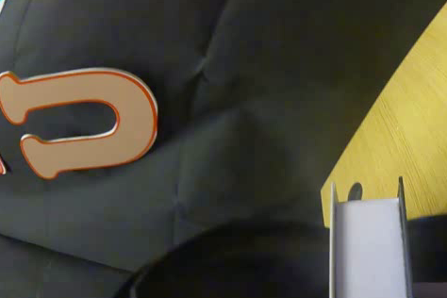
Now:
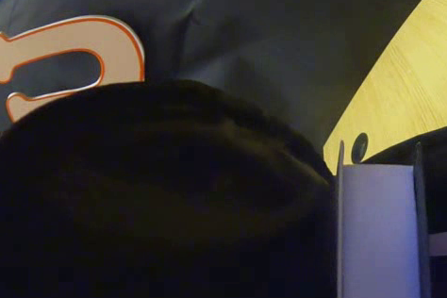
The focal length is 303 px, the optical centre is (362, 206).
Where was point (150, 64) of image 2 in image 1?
[163, 117]
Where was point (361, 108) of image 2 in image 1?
[354, 157]
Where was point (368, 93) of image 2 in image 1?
[359, 144]
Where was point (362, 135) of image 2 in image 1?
[357, 184]
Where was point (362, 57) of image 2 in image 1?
[354, 110]
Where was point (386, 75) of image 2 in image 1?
[375, 129]
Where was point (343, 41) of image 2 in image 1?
[337, 98]
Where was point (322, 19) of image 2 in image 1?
[318, 78]
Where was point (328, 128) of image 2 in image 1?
[324, 174]
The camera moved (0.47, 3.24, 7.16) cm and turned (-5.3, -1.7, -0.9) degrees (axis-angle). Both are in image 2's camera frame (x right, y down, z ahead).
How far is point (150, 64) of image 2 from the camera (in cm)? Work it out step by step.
Match in image 1: (163, 117)
Lens distortion: too large to triangulate
Estimated depth ~ 32.3 cm
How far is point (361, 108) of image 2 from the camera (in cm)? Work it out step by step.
Match in image 1: (354, 157)
Lens distortion: too large to triangulate
Estimated depth ~ 51.3 cm
